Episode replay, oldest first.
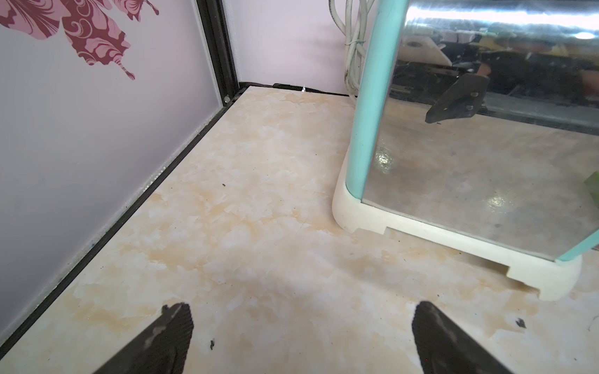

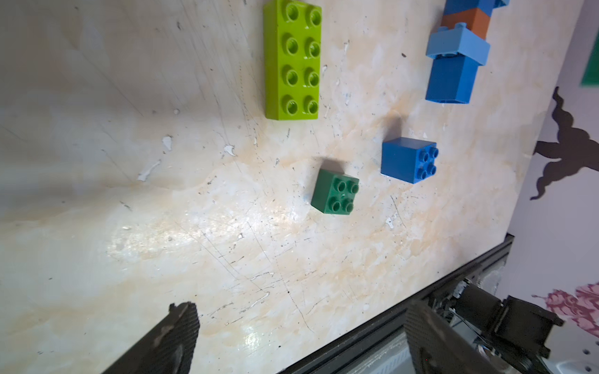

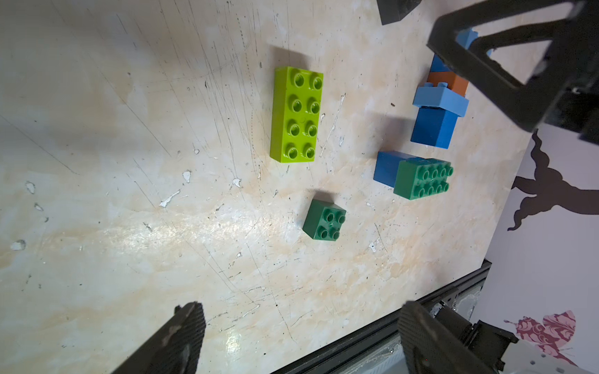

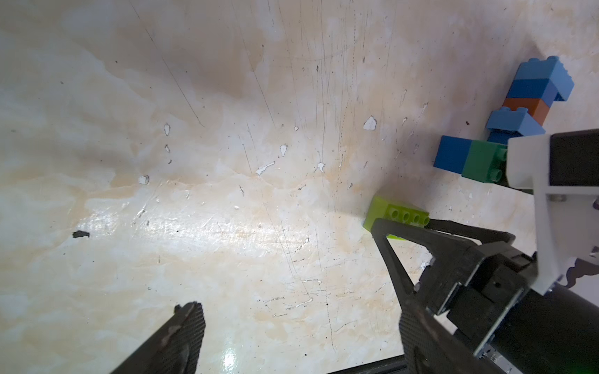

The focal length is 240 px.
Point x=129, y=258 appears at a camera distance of fifteen centimetres.
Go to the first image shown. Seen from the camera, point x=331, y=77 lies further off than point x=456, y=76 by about thirty centimetres.
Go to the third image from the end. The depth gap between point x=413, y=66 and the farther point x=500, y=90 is thirteen centimetres.
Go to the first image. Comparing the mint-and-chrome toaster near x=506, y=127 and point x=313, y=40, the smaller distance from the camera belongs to the mint-and-chrome toaster near x=506, y=127.
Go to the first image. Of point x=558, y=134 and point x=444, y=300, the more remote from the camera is point x=444, y=300.
